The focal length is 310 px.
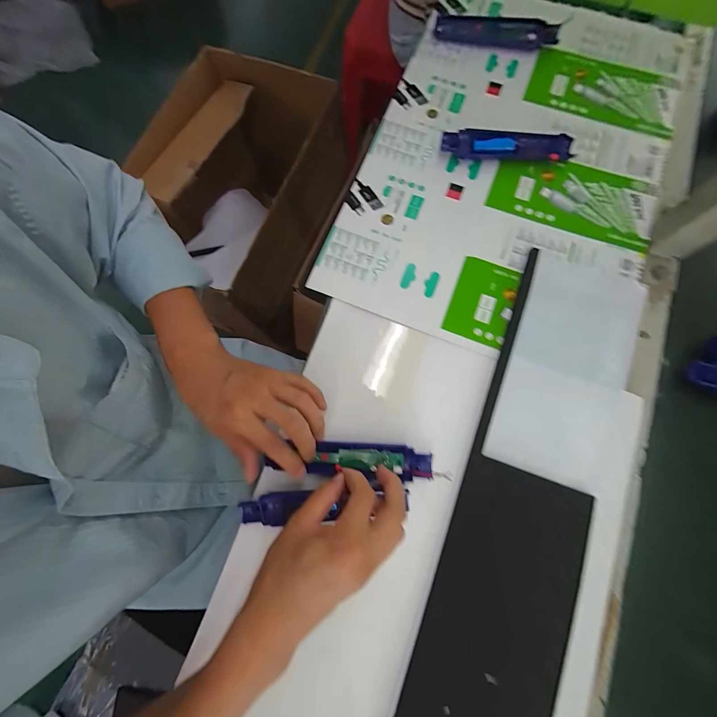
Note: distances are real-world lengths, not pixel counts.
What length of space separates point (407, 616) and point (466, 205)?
47.3 cm

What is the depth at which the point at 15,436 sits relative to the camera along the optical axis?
0.554 ft

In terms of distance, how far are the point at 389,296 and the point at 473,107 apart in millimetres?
310

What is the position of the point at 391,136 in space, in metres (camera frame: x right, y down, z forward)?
(0.044, -0.301, 0.423)

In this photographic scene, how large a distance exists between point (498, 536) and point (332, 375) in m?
0.332

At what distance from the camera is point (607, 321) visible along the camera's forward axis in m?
0.368

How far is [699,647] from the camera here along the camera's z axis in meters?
0.315

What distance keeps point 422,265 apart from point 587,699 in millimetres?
456

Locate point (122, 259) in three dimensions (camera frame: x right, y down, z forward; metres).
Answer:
(-0.246, -0.103, 0.326)

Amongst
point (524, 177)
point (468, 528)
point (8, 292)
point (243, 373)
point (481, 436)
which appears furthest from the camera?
point (468, 528)

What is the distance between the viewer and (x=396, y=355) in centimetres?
36.2

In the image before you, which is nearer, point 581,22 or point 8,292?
point 8,292

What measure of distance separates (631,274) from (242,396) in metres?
0.469

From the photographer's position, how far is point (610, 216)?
1.313 ft

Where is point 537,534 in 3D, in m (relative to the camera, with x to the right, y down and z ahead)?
(0.243, 0.239, 0.424)

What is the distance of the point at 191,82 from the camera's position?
0.823 metres

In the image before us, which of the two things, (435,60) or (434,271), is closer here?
(434,271)

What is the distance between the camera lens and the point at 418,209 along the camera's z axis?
1.309ft

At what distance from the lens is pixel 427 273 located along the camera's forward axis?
0.381 metres

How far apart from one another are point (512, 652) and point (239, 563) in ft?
1.016

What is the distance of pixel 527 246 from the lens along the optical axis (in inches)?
15.40

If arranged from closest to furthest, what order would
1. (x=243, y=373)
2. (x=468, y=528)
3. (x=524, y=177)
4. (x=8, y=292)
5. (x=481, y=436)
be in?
1. (x=8, y=292)
2. (x=243, y=373)
3. (x=481, y=436)
4. (x=524, y=177)
5. (x=468, y=528)

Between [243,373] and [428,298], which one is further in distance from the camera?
[428,298]
